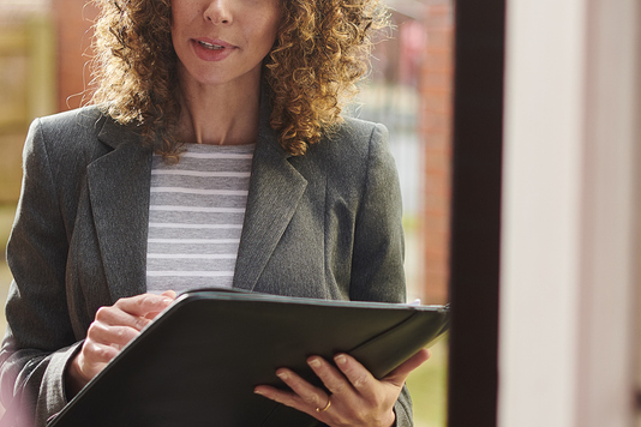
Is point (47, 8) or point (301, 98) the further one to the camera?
point (47, 8)

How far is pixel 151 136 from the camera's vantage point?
188 cm

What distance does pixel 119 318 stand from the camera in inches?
64.6

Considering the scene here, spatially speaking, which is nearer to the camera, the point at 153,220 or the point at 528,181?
the point at 528,181

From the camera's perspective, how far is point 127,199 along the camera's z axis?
182 cm

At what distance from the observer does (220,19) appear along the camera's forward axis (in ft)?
6.08

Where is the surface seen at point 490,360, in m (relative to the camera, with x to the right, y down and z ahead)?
(0.15, 0.13, 1.15)

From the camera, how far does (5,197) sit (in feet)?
30.3

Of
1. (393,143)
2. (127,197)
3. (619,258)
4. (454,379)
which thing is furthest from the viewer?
(393,143)

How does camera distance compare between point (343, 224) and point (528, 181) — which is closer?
point (528, 181)

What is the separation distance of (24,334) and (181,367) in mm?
505

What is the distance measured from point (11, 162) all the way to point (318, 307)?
808 cm

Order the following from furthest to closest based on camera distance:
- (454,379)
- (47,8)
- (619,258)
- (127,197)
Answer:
(47,8) > (127,197) > (454,379) > (619,258)

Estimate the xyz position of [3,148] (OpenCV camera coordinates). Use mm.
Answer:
(-2194, -452, 9203)

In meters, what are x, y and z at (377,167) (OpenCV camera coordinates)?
(0.08, -0.07, 1.93)

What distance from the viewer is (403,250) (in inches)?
75.9

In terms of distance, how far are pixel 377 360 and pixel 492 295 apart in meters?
0.45

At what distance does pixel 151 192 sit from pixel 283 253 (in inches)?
8.3

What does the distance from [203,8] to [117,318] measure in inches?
19.2

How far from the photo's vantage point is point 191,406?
1.55 m

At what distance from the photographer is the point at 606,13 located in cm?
100

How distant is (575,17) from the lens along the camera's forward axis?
3.29 ft

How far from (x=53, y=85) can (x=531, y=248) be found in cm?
856
